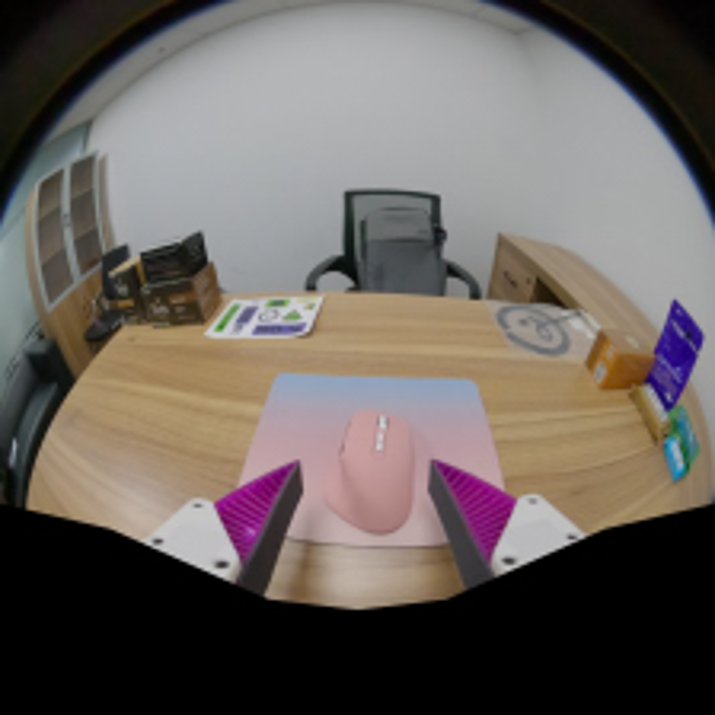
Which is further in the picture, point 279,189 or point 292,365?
point 279,189

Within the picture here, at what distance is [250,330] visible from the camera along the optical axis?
0.456m

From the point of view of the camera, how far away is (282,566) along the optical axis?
0.177 metres

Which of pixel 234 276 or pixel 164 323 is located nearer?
pixel 164 323

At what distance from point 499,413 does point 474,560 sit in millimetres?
271

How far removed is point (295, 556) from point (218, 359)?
0.314 m

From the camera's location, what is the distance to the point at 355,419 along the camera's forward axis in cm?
26.0

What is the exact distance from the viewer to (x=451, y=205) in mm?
1380

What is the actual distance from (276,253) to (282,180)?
48.1 centimetres

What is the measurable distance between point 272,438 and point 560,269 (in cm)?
102.5

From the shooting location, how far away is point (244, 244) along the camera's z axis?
62.96 inches

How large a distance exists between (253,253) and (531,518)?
74.06 inches

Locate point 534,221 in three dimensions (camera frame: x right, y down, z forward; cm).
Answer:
(111.5, -85.2, 134.1)

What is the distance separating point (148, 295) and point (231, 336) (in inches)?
8.69

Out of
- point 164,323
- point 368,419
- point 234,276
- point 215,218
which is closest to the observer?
point 368,419

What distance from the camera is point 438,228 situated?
39.92 inches

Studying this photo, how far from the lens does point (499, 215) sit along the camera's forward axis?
4.485 ft

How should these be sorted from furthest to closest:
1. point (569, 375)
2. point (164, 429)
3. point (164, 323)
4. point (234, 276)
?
point (234, 276) → point (164, 323) → point (569, 375) → point (164, 429)

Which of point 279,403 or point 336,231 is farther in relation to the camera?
point 336,231

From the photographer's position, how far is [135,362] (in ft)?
1.290

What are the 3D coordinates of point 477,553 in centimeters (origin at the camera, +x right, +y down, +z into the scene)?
(3.9, 6.4, 6.7)

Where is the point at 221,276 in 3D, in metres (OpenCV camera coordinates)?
(-0.957, -0.567, 1.742)

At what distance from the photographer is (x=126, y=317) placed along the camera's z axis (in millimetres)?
487
